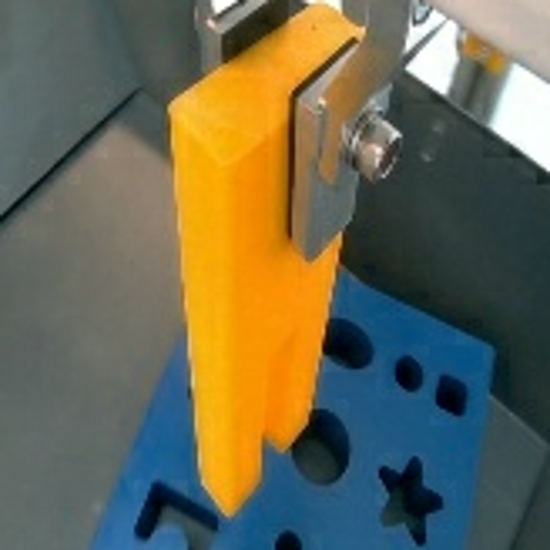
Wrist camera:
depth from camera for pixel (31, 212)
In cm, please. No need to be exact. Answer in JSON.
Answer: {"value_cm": 50}
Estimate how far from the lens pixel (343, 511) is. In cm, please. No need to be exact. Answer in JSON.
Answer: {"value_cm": 35}
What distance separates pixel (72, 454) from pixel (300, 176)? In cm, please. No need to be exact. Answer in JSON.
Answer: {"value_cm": 35}
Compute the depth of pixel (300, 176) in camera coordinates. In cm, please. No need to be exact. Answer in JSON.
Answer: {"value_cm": 13}
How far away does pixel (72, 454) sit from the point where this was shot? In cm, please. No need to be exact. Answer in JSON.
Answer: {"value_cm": 41}
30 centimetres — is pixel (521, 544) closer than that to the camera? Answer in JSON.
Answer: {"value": false}
